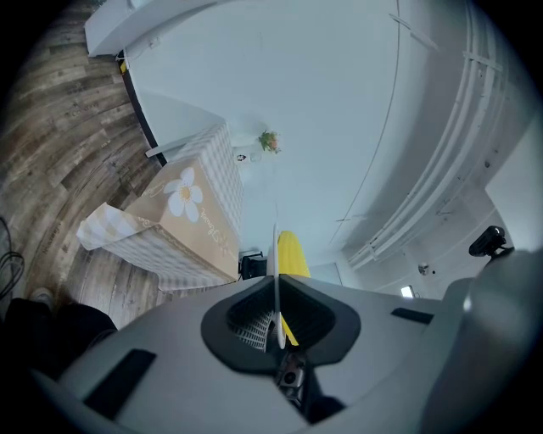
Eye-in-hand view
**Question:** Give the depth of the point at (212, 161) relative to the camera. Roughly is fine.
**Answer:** Approximately 53 cm

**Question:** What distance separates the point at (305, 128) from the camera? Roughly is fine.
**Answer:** Approximately 84 cm

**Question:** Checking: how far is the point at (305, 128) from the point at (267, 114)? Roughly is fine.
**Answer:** Approximately 30 cm

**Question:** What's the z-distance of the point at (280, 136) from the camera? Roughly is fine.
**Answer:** Approximately 83 cm

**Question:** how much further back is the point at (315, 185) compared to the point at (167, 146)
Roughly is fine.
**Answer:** Approximately 49 cm

